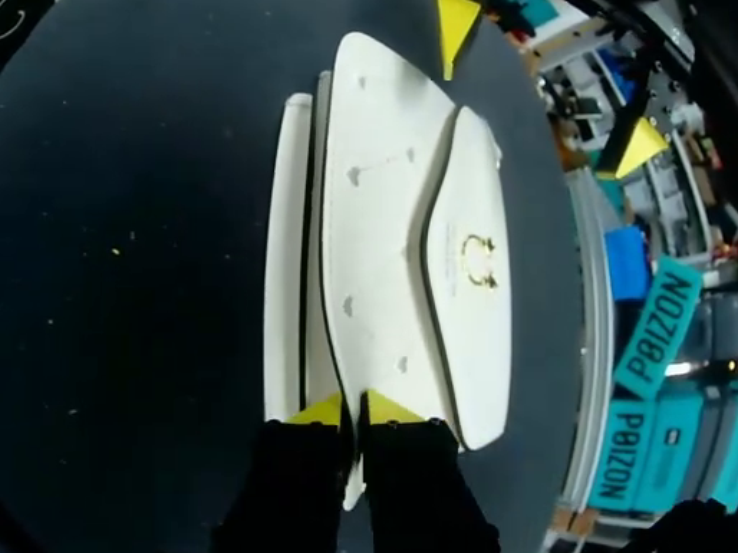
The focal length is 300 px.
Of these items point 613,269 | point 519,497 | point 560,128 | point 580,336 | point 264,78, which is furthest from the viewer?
point 560,128

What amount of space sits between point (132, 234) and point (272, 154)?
0.264ft

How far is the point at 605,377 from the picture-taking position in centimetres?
59.1

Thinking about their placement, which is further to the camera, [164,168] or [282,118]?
[282,118]

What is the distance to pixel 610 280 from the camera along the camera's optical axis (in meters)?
0.631

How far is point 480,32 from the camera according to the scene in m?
0.371

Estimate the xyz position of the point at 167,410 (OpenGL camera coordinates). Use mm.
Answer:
(-85, -57, -99)

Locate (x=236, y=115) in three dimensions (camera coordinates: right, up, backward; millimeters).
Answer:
(-69, 85, -133)

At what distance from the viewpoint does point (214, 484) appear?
103mm

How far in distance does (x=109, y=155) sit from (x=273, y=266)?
100 millimetres

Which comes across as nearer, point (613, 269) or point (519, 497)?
point (519, 497)

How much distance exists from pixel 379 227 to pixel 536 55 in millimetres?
3658

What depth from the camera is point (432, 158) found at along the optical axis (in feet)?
0.486

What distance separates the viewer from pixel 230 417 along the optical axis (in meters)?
0.115

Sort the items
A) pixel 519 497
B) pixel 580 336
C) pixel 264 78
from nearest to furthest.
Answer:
pixel 264 78, pixel 519 497, pixel 580 336

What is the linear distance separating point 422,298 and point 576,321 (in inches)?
15.04

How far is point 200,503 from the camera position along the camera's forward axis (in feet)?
0.315

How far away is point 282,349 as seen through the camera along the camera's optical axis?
0.444 feet

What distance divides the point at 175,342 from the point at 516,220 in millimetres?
301

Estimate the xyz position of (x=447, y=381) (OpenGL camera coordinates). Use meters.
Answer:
(0.037, -0.049, -0.134)

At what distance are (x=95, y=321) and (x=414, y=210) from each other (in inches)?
5.85

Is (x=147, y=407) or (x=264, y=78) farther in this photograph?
(x=264, y=78)

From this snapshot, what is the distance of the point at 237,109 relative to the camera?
0.134 metres
